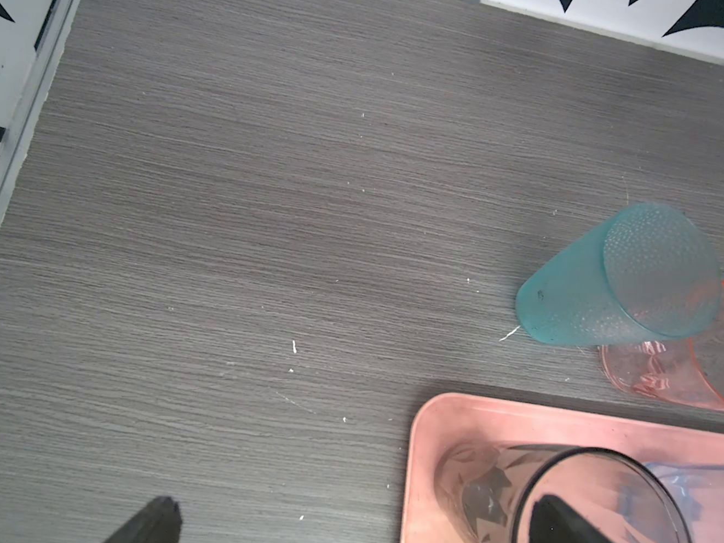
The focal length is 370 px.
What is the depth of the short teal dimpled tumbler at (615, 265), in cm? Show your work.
Actual size ≈ 7.4 cm
Edges: (611, 218), (622, 343)
Size in pixels = √((622 - 611)² + (343 - 218)²) = 125 px
Depth = focal length · actual size / size in pixels = 370 · 7.4 / 125 = 21.9 cm
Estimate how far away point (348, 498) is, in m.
0.279
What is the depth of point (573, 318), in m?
0.255
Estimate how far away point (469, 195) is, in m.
0.345
